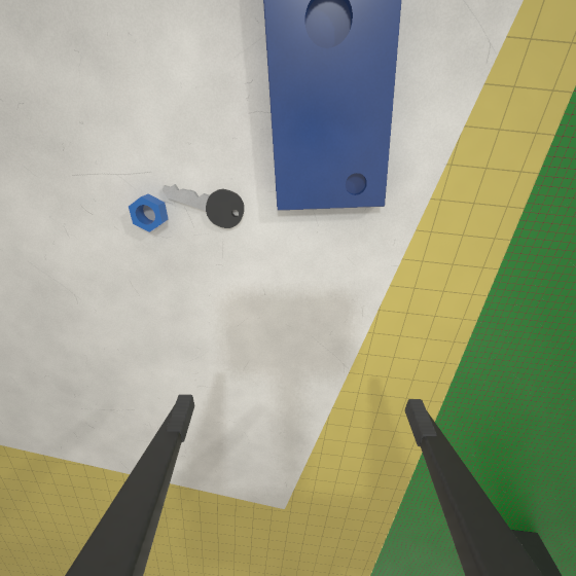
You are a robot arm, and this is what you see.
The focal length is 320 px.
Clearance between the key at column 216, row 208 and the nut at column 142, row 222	0.4 centimeters
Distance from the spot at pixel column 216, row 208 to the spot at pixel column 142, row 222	4.0 centimeters
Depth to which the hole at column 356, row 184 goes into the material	0.4 centimeters
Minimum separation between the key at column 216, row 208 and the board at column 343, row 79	1.8 centimeters
